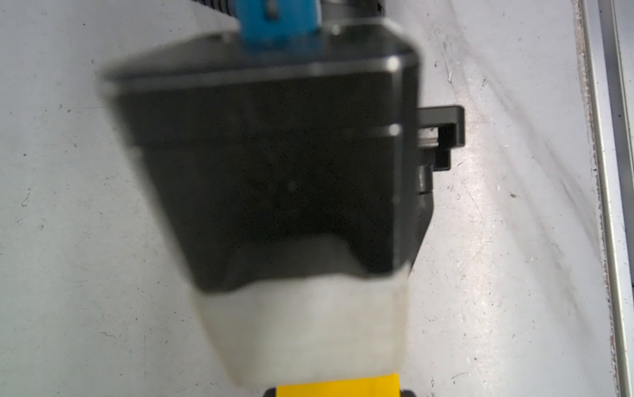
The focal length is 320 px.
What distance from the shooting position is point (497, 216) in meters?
0.18

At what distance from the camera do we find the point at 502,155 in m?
0.18

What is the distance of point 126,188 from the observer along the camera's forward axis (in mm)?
197

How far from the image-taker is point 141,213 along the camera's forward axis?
194mm

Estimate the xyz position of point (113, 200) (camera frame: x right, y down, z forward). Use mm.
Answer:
(-115, 2, 197)

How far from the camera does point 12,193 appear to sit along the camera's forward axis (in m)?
0.20

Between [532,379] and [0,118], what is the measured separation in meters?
0.34

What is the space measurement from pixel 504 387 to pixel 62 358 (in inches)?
9.66

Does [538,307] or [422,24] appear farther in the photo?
[422,24]

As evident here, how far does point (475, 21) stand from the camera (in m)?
0.20

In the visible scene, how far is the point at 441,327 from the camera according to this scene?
0.17 metres

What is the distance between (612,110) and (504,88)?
0.07 metres

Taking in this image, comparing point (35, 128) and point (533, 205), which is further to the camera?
point (35, 128)

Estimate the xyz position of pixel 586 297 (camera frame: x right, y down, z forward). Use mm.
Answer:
(156, 53, 168)

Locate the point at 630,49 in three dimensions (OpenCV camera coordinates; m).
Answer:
(0.194, -0.086, 0.187)

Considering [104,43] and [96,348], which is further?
[104,43]

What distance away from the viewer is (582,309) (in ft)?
0.55

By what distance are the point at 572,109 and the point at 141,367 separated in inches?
11.29

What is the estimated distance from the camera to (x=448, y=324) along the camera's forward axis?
17.2 centimetres

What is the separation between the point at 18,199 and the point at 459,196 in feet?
0.83

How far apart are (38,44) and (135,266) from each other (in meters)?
0.14
